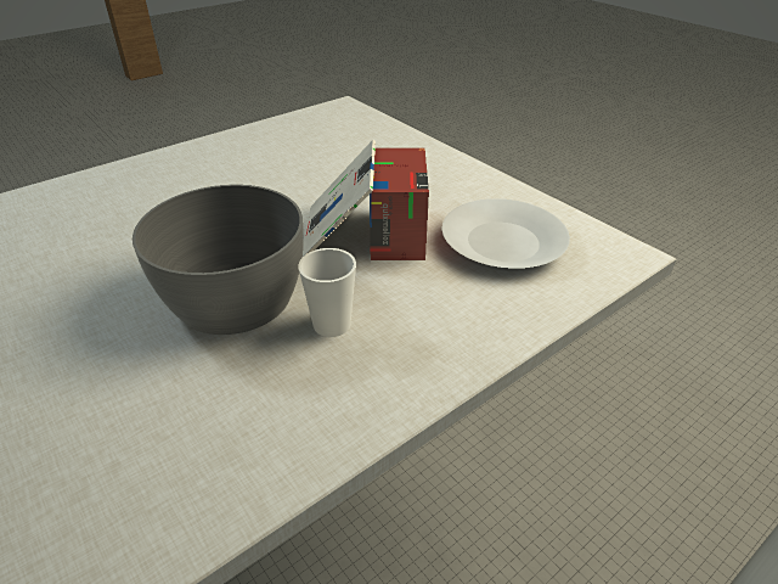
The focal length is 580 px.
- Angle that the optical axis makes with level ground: 39 deg
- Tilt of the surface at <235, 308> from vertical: 13 deg
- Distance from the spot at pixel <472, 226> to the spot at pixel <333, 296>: 0.311 m
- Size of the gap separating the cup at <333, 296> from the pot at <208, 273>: 0.012 m
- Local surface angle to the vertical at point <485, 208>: 62 deg
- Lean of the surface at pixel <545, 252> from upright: 64 deg
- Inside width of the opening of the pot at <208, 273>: 0.188 m
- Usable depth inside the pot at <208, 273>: 0.107 m
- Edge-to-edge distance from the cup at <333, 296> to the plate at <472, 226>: 0.178 m
